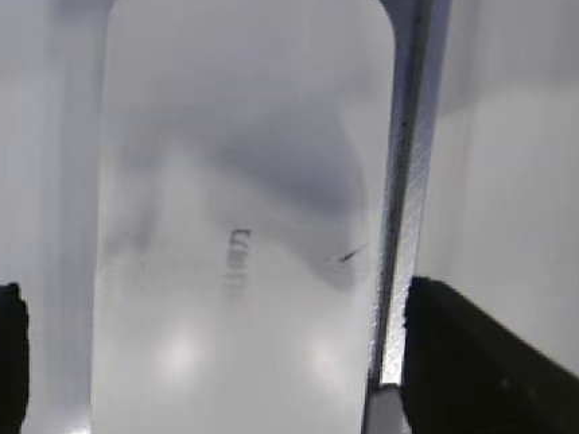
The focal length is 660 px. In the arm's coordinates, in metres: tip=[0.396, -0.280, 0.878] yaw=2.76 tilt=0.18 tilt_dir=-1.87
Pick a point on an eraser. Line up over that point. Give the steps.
Eraser: pixel (244, 197)
Where the gripper would land: (211, 277)
Gap right in the image ≈ 0.006 m
Gap up in the image ≈ 0.017 m
Image right, in the arm's axes = (cos(yaw), sin(yaw)) = (cos(2.76), sin(2.76)) = (-0.928, 0.372)
Image up, in the arm's axes = (-sin(yaw), cos(yaw)) = (-0.372, -0.928)
Move = gap right * image right + gap up * image up = 0.006 * (-0.928, 0.372) + 0.017 * (-0.372, -0.928) = (-0.012, -0.014) m
Goal = tip + move = (0.396, -0.280) + (-0.012, -0.014) = (0.384, -0.294) m
Length of the move = sqrt((-0.012)^2 + (-0.014)^2) = 0.018 m
Lined up already (within 0.02 m)? 0.018 < 0.02, so yes
